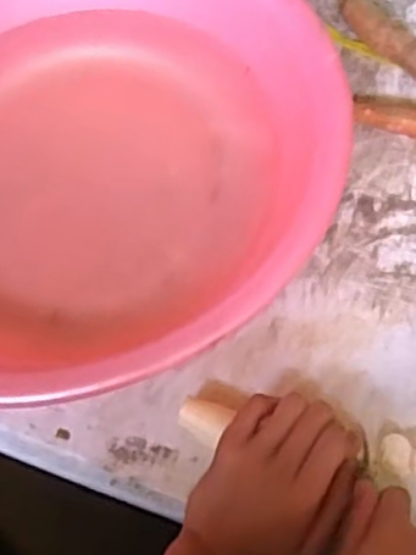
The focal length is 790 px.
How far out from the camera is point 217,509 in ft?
1.769

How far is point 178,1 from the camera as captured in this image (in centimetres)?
67.5

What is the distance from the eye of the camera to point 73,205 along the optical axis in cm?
66.8

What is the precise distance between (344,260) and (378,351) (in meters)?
0.079

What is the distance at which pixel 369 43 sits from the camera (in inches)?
27.62

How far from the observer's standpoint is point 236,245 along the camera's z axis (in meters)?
0.617

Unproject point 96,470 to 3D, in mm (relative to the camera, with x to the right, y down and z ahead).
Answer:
(-80, 137, 594)

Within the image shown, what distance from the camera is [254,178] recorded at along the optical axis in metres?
0.629

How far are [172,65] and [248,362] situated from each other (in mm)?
275

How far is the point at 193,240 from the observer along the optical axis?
0.636 m

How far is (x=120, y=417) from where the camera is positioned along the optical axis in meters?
0.598

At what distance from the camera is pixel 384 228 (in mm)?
642

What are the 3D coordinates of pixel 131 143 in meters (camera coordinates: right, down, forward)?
(-0.068, -0.119, 0.693)

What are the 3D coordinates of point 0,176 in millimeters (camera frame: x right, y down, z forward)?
(-178, -88, 678)

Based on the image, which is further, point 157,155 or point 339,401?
point 157,155

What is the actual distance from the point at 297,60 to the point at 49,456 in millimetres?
354

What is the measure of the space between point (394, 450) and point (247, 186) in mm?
228

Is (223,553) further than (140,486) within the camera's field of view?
No

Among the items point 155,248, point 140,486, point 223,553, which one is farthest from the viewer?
point 155,248

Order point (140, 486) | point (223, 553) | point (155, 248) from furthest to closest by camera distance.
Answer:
point (155, 248) > point (140, 486) > point (223, 553)

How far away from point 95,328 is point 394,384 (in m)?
0.229

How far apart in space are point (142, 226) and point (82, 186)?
70 mm

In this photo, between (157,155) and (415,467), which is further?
(157,155)
